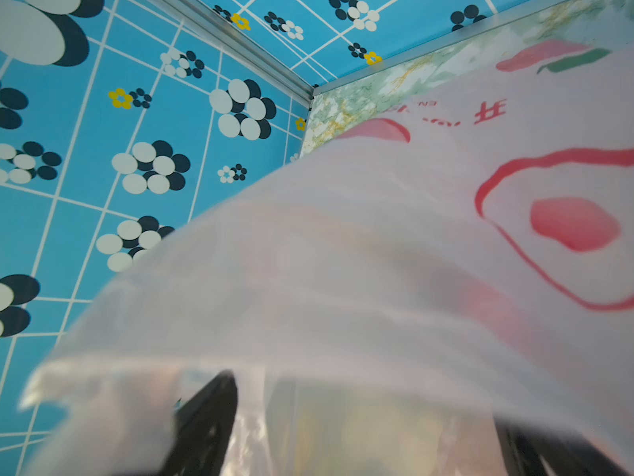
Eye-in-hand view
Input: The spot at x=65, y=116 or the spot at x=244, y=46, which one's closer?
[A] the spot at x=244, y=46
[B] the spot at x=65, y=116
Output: B
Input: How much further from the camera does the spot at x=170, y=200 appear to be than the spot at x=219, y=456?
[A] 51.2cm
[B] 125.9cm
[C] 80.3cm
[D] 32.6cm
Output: A
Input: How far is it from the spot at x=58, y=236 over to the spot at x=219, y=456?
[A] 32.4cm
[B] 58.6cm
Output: B
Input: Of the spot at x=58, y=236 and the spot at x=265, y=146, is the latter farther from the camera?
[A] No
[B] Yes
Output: B
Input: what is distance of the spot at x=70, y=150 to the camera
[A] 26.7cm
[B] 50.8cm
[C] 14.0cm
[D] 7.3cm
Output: B
